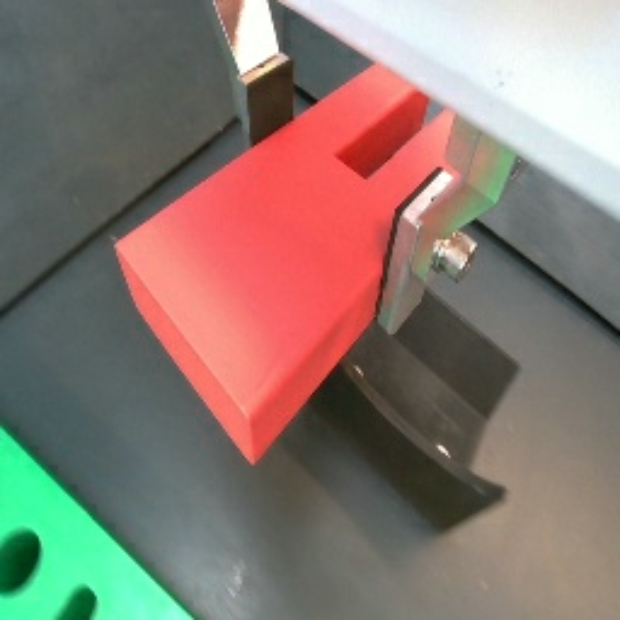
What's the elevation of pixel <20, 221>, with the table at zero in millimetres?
33 mm

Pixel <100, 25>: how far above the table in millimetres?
85 mm

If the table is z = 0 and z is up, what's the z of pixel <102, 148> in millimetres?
38 mm

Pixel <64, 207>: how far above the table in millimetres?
27 mm

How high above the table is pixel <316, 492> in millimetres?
0 mm

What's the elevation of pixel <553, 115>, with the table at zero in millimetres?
237 mm

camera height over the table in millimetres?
269 mm

